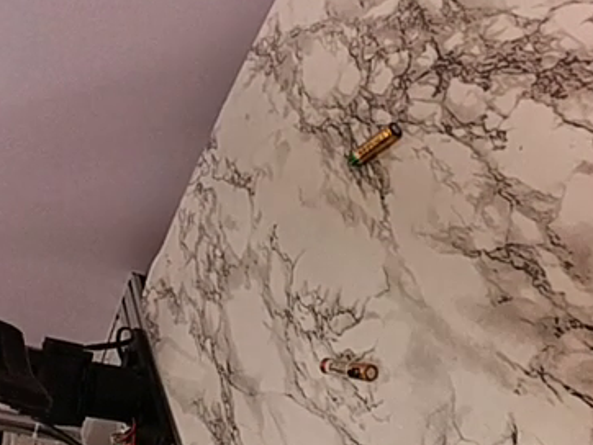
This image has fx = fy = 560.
<question>If you measured straight from the point at (287, 305) to the point at (63, 26) with a ruler, what would you get? Roughly is fine. Answer in a sentence.</question>
<answer>The actual distance between the point at (287, 305) and the point at (63, 26) is close to 45 cm.</answer>
<question>In terms of depth, which comes first from the camera: the point at (287, 305) or the point at (423, 424)? Answer in a sentence.</question>
<answer>Weighing the point at (287, 305) against the point at (423, 424) for camera distance, the nearer is the point at (423, 424).</answer>
<question>Out of the point at (63, 26) and the point at (307, 216), which one is the farther away? Answer in a sentence.</question>
<answer>Comparing the point at (63, 26) with the point at (307, 216), the object at greater depth is the point at (63, 26).</answer>
<question>What depth does the camera see the point at (289, 76) at? Roughly is fine. Answer in a sentence.</question>
<answer>The point at (289, 76) is at a depth of 52 cm.</answer>
<question>distance camera the point at (452, 110)
Roughly is fine. Answer in a sentence.</question>
<answer>From the viewpoint of this photo, the point at (452, 110) is 32 cm away.</answer>
<question>So how far away from us is the point at (241, 69) in this picture? Roughly is fine. Answer in a sentence.</question>
<answer>The point at (241, 69) appears at a camera distance of 65 cm.</answer>
<question>how far is it the point at (241, 69) to the point at (289, 76)
Roughly is fine. Answer in a sentence.</question>
<answer>Going straight from the point at (241, 69) to the point at (289, 76) covers 15 cm.</answer>
